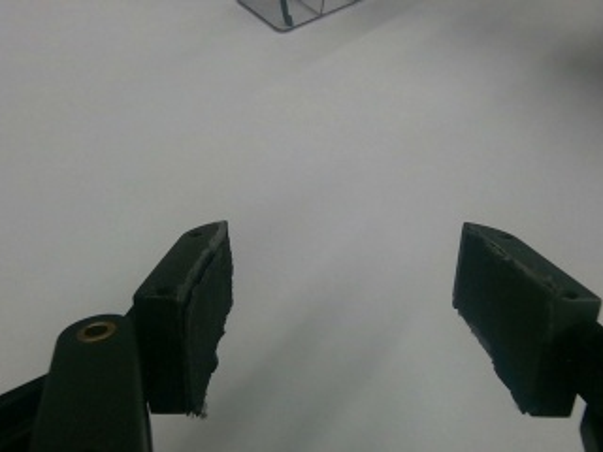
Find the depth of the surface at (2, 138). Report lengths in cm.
From where the picture was taken, the surface at (2, 138) is about 23.0 centimetres away.
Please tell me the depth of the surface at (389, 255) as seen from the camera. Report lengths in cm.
The distance from the camera to the surface at (389, 255) is 21.5 centimetres.
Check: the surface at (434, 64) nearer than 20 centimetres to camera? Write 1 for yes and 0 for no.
0
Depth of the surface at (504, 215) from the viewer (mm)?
The depth of the surface at (504, 215) is 238 millimetres.
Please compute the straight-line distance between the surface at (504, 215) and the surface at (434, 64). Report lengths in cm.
A string stretched from the surface at (504, 215) to the surface at (434, 64) would measure 14.0 centimetres.
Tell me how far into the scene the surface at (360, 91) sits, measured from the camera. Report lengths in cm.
The camera is separated from the surface at (360, 91) by 28.5 centimetres.
